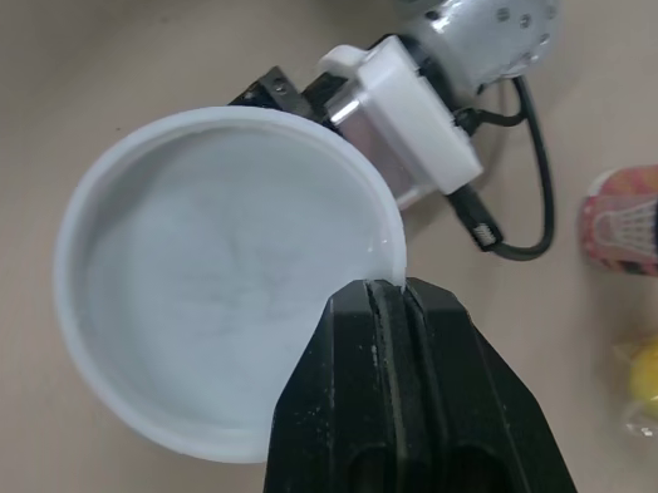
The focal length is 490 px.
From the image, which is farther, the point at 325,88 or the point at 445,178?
the point at 325,88

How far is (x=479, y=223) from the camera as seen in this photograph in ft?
0.572

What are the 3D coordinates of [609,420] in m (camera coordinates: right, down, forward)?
(0.189, 0.117, 0.322)

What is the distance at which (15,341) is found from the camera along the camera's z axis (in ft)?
0.696

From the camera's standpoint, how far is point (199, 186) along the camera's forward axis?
4.15 inches

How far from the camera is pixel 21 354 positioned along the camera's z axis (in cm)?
21.3

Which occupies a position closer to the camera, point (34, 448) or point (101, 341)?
point (101, 341)

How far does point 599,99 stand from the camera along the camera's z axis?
30.5 cm

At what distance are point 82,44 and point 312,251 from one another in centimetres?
17.1

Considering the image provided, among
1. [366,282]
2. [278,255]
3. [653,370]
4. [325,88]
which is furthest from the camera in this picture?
[653,370]

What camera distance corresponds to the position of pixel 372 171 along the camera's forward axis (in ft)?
0.331

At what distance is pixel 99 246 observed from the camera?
10.2 cm

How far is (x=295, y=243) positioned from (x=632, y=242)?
24.1 cm

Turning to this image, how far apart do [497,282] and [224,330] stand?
21.5cm

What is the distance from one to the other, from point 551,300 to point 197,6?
0.842 ft

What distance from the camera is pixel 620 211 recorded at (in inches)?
10.95

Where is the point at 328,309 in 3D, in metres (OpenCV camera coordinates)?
(0.000, 0.010, 0.077)

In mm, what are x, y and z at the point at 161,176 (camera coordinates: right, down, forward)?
(-34, -14, 102)

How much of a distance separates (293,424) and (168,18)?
0.218 m

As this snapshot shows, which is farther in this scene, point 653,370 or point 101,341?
point 653,370

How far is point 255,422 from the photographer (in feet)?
0.334

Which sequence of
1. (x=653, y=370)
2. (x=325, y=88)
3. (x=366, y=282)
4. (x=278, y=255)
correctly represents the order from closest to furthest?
(x=366, y=282)
(x=278, y=255)
(x=325, y=88)
(x=653, y=370)

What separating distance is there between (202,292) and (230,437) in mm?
31
